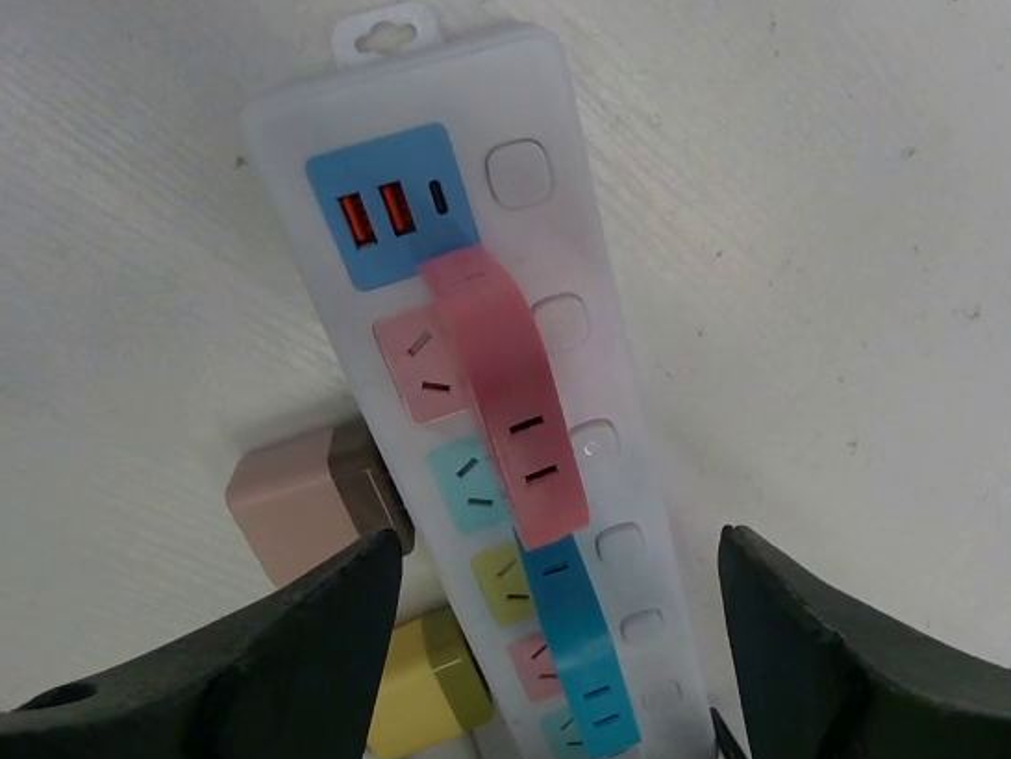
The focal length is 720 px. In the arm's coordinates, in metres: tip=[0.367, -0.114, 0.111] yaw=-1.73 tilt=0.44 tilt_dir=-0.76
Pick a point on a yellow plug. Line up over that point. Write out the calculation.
Yellow plug: pixel (432, 682)
Spot straight below the gripper: (492, 354)
Error right in the image ≈ -0.030 m
Error up in the image ≈ -0.107 m
Image right, in the arm's axes = (cos(yaw), sin(yaw)) = (cos(-1.73), sin(-1.73)) = (-0.159, -0.987)
Image up, in the arm's axes = (-sin(yaw), cos(yaw)) = (0.987, -0.159)
Move = error right · image right + error up · image up = -0.030 · (-0.159, -0.987) + (-0.107) · (0.987, -0.159) = (-0.101, 0.047) m
Target = tip + move = (0.367, -0.114) + (-0.101, 0.047) = (0.266, -0.067) m
Length of the move = √((-0.101)² + 0.047²) = 0.111 m
Lined up to begin with (within 0.02 m)? 0.111 ≥ 0.02, so no
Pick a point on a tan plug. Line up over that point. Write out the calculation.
Tan plug: pixel (302, 506)
Spot straight below the gripper: (492, 354)
Error right in the image ≈ -0.060 m
Error up in the image ≈ -0.030 m
Image right, in the arm's axes = (cos(yaw), sin(yaw)) = (cos(-1.73), sin(-1.73)) = (-0.159, -0.987)
Image up, in the arm's axes = (-sin(yaw), cos(yaw)) = (0.987, -0.159)
Move = error right · image right + error up · image up = -0.060 · (-0.159, -0.987) + (-0.030) · (0.987, -0.159) = (-0.020, 0.064) m
Target = tip + move = (0.367, -0.114) + (-0.020, 0.064) = (0.347, -0.050) m
Length of the move = √((-0.020)² + 0.064²) = 0.067 m
Lined up to begin with (within 0.02 m)? 0.067 ≥ 0.02, so no
